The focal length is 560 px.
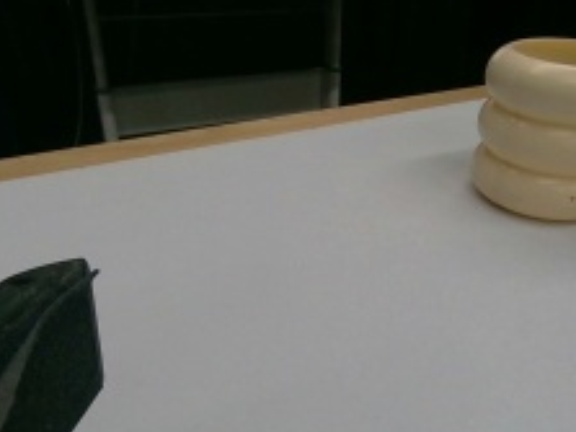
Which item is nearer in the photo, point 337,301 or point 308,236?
point 337,301

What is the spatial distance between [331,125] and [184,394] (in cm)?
35.6

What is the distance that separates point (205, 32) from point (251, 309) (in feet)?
5.318

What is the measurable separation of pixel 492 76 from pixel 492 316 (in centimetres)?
16.3

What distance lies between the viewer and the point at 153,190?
403mm

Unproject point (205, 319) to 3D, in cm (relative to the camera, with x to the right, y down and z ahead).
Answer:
(-4.0, 5.1, 27.5)

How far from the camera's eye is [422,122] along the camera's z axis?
1.756ft

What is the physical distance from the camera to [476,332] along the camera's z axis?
0.265m

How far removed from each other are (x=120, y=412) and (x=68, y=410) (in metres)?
0.155

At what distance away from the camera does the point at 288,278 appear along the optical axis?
307 millimetres

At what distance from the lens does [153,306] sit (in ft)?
0.930

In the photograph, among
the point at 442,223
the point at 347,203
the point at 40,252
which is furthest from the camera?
the point at 347,203

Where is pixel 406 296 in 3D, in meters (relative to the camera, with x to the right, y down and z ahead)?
(0.063, 0.042, 0.291)

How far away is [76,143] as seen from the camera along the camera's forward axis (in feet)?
5.718

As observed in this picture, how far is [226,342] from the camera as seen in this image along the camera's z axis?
0.851 ft

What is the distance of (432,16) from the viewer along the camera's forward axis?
77.16 inches

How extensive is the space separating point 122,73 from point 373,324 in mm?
1600

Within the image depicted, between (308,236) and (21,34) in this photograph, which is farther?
(21,34)

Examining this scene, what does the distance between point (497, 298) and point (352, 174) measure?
6.70 inches

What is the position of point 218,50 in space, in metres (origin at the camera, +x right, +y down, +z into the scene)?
(-0.215, -0.515, 1.808)

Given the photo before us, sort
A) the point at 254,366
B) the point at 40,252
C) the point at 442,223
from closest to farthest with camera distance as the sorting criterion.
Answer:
the point at 254,366 < the point at 40,252 < the point at 442,223

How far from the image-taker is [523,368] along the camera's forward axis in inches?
9.53

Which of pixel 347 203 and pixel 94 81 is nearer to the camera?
pixel 347 203
